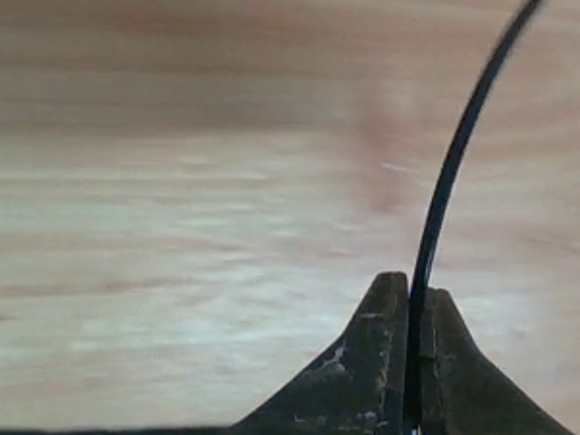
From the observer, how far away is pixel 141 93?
16.3 centimetres

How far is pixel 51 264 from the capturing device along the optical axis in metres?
0.17

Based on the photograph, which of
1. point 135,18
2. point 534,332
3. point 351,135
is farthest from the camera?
point 534,332

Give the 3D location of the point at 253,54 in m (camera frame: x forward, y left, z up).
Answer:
(0.166, 0.008, 0.035)

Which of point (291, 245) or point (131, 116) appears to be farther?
point (291, 245)

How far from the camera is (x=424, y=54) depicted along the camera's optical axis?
6.92 inches

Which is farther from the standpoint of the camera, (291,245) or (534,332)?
(534,332)

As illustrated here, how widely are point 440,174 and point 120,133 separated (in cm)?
7.7

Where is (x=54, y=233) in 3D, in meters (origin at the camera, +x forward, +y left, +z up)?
(0.170, 0.049, -0.003)

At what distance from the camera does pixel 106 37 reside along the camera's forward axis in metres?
0.16

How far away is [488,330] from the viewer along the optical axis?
213 millimetres

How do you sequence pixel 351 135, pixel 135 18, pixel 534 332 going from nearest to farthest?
pixel 135 18
pixel 351 135
pixel 534 332

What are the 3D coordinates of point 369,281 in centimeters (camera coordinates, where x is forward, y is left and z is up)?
(19.6, -2.1, -1.7)

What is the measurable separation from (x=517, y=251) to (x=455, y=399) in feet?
0.42

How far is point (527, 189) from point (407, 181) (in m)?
0.04

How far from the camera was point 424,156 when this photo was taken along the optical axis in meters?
0.19

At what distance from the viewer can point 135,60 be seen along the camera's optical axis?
16.1cm

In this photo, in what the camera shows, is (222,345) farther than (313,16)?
Yes

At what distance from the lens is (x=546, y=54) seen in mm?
184

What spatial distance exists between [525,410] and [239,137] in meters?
0.11

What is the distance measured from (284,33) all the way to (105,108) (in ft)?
0.13

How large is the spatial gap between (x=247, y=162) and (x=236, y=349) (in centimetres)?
4.9

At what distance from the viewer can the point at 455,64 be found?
17.9cm
